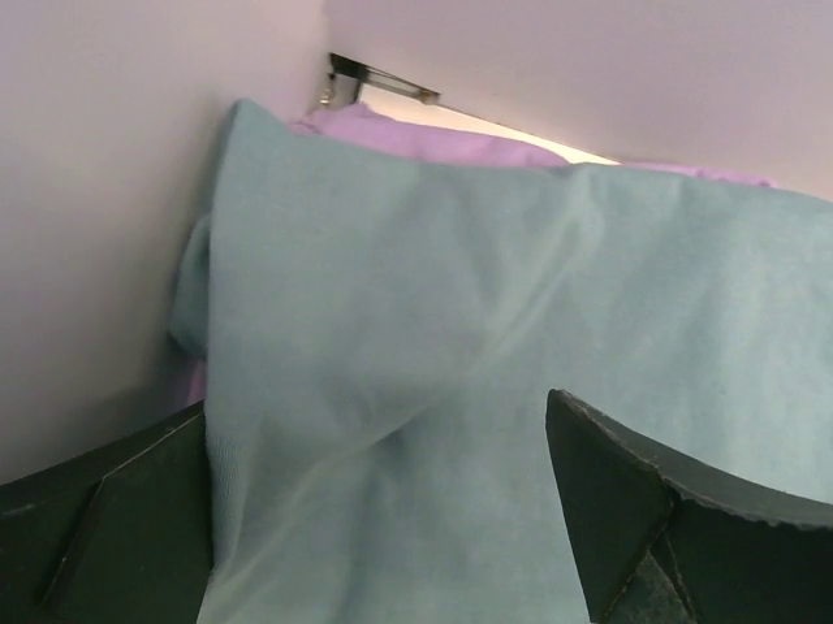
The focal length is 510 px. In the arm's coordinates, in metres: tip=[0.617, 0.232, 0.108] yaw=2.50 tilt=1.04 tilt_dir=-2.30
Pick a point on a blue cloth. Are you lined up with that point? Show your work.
Blue cloth: pixel (397, 308)
Going straight down, the gripper lands at: (395, 400)
Offset right in the image: about 0.001 m
Offset up in the image: about 0.029 m
Image right, in the arm's axes = (cos(yaw), sin(yaw)) = (cos(2.50), sin(2.50)) = (-0.801, 0.598)
Image up, in the arm's axes = (-sin(yaw), cos(yaw)) = (-0.598, -0.801)
Move = offset right * image right + offset up * image up = 0.001 * (-0.801, 0.598) + 0.029 * (-0.598, -0.801) = (-0.018, -0.023) m
New position = tip + move = (0.617, 0.232) + (-0.018, -0.023) = (0.599, 0.209) m
Length of the move = sqrt((-0.018)^2 + (-0.023)^2) = 0.029 m
Lined up (within 0.02 m)? 0.029 >= 0.02, so no
